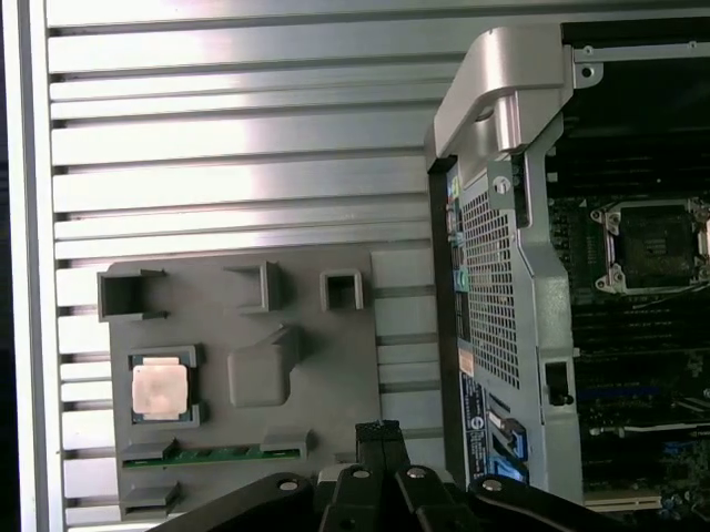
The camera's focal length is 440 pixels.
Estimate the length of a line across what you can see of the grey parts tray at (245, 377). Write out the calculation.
Physical size ≈ 21.7 cm
Edges: (113, 391), (377, 369)
Apparent size = √((377 - 113)² + (391 - 369)²) = 265 px
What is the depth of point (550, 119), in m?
0.206
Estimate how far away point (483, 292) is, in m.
0.281
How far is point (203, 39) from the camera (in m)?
0.375
